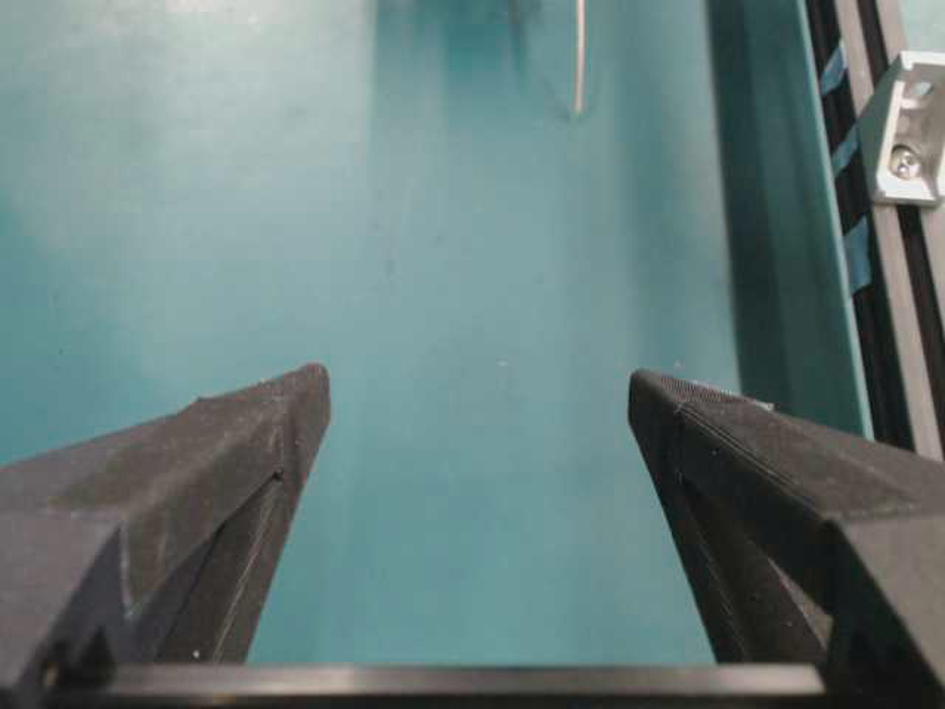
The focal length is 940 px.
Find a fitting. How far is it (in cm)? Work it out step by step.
Position in the image: (905, 141)
Edge pixels: (902, 52), (902, 204)
Size in the image = 204 - 52 = 152 px
Real size: about 3.8 cm
Depth = focal length * real size / size in the image = 940 * 3.8 / 152 = 23.5 cm
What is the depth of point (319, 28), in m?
0.314
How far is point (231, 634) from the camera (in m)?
0.119
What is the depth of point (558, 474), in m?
0.251
